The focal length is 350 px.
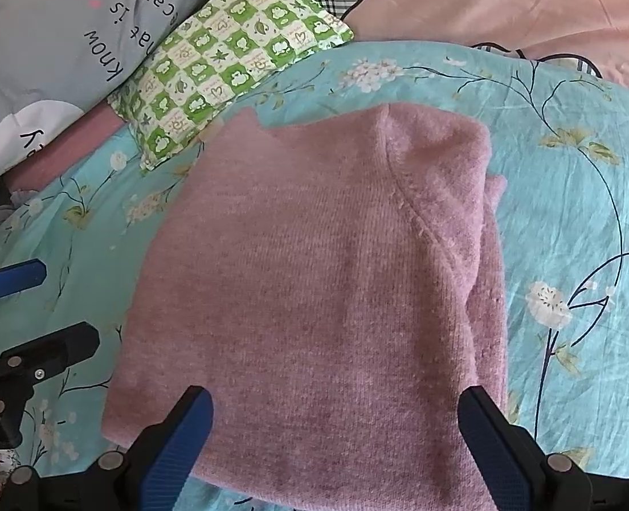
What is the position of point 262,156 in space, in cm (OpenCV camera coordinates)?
(-4.2, -8.0, 27.3)

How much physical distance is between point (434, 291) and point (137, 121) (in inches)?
20.34

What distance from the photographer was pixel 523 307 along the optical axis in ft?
0.630

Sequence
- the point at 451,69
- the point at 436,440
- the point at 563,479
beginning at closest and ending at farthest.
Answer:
the point at 563,479, the point at 436,440, the point at 451,69

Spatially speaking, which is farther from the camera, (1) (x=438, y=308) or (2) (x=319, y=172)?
(2) (x=319, y=172)

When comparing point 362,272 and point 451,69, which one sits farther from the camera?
point 451,69

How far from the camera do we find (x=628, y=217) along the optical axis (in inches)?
7.54

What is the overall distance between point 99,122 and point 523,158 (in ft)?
2.003

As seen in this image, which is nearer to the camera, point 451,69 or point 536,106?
point 536,106

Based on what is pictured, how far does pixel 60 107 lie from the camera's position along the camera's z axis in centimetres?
36.5

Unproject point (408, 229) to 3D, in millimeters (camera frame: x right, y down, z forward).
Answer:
(48, -14, 176)

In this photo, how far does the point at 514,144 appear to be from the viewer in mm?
259

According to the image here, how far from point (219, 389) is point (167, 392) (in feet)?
0.117

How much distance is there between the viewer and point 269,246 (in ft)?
0.648

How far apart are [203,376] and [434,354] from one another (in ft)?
0.396

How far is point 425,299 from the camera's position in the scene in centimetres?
15.2

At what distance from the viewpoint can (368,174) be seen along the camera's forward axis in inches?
8.49

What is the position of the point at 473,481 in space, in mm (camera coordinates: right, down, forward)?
(63, 89, 108)

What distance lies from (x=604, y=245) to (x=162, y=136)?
1.733 ft

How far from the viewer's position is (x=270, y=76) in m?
0.450

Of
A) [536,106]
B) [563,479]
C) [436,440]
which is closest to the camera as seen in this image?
[563,479]

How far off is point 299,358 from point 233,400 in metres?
0.044

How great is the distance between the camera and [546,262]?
0.668ft
